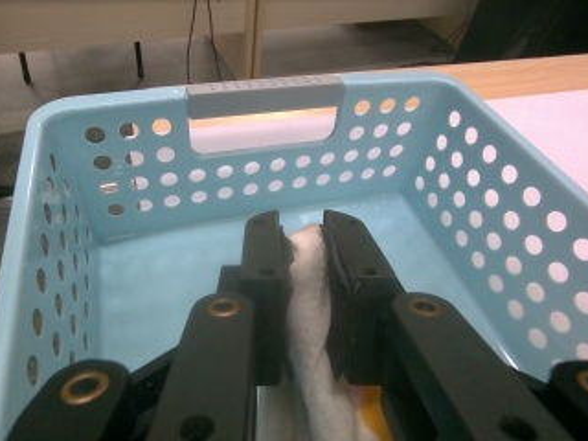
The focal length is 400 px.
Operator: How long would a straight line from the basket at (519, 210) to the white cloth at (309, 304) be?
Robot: 14.7 centimeters
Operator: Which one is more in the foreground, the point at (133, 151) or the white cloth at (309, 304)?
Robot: The white cloth at (309, 304)
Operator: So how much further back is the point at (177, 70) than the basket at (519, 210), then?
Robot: 134.2 centimeters
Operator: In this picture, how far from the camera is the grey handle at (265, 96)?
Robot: 19.5 centimeters
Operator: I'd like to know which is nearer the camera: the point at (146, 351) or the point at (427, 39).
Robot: The point at (146, 351)
